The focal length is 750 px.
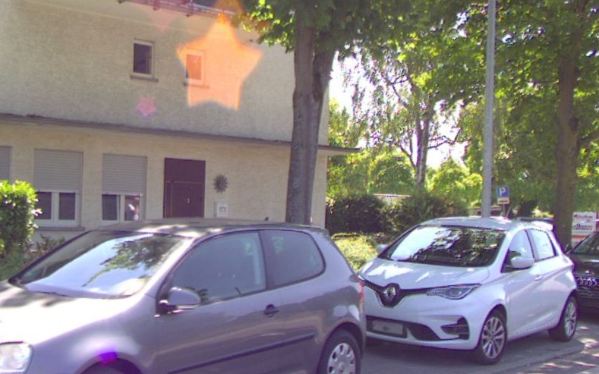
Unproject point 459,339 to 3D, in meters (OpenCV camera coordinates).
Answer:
(1.63, 1.57, 8.55)

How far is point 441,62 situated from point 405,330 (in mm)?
17514

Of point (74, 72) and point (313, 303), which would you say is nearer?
point (313, 303)

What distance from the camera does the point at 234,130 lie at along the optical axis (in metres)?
20.1

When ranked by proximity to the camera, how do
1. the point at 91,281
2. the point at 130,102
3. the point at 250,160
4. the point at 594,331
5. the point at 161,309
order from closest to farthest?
1. the point at 161,309
2. the point at 91,281
3. the point at 594,331
4. the point at 130,102
5. the point at 250,160

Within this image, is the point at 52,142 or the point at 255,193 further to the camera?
the point at 255,193

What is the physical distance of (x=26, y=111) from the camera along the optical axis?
51.9ft

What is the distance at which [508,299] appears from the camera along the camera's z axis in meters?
9.00

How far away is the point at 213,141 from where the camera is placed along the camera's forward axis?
18717 mm

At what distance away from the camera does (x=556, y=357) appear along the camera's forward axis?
9719 millimetres

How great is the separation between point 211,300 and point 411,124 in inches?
989

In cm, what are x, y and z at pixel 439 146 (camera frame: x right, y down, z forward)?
(447, -128, 2722)

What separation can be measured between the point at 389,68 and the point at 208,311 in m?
22.8

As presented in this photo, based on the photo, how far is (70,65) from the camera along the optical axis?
16.6m

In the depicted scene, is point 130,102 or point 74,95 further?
point 130,102

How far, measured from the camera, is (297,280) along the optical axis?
616cm

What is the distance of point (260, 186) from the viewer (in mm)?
20711

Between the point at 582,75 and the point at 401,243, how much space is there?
1064 cm

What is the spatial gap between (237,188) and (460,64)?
22.1ft

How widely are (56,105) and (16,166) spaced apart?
66.3 inches

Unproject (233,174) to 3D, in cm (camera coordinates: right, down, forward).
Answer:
(-176, -33, 2007)

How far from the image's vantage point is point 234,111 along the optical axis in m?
20.1

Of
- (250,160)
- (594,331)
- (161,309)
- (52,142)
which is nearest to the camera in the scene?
(161,309)
